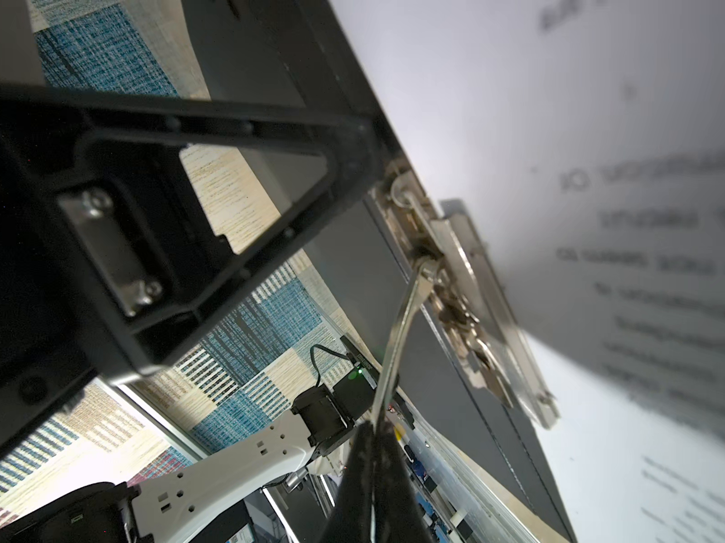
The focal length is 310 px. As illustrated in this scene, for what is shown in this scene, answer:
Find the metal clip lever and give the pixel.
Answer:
(398, 329)

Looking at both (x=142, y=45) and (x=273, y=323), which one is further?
(x=273, y=323)

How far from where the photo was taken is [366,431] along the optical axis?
8.7 centimetres

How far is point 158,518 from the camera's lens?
1.012 feet

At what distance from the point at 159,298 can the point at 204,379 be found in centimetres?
73.6

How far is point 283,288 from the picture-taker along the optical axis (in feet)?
2.43

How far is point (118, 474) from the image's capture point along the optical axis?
67.6 cm

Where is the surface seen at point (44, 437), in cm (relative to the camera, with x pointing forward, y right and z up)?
(59.8, -59.6, -29.2)

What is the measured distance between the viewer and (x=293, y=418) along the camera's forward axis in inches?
17.28

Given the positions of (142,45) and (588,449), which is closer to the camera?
(588,449)

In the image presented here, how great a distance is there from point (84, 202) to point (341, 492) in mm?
81

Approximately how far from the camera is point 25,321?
72 mm

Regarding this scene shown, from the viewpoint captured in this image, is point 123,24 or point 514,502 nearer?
point 514,502

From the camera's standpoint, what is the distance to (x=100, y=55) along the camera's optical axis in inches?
19.98

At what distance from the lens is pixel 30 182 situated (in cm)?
6.4

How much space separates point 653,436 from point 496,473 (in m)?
0.17

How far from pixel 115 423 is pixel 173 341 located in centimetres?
77.4

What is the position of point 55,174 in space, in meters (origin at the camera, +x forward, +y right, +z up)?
(0.065, -0.063, 0.019)
